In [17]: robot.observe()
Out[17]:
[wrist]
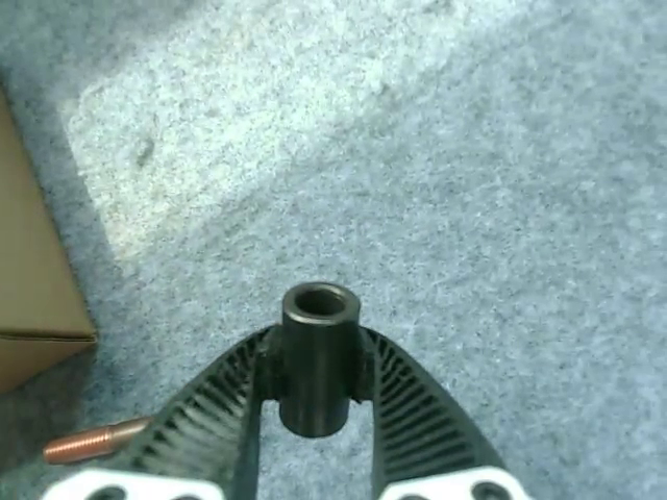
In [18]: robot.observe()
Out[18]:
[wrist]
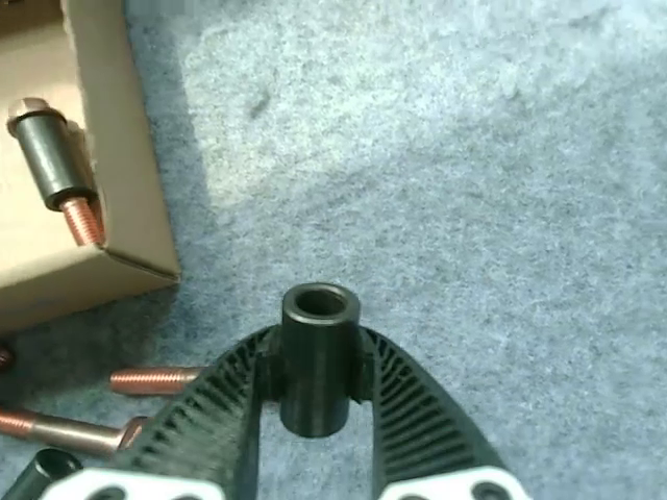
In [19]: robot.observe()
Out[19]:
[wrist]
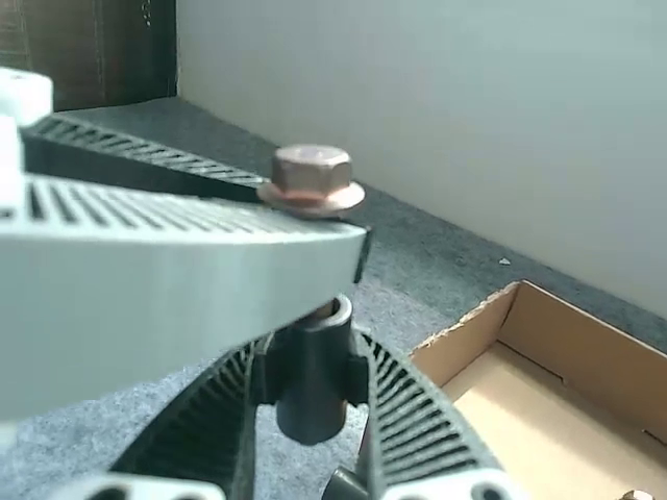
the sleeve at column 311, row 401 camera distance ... 11.4 centimeters
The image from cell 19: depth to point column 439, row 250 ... 44.3 centimeters
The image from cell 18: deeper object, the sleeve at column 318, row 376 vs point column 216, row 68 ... Point column 216, row 68
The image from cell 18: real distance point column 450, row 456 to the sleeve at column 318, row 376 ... 3.9 centimeters
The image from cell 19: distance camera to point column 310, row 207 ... 8.4 centimeters
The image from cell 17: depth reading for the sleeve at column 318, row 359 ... 11.2 centimeters
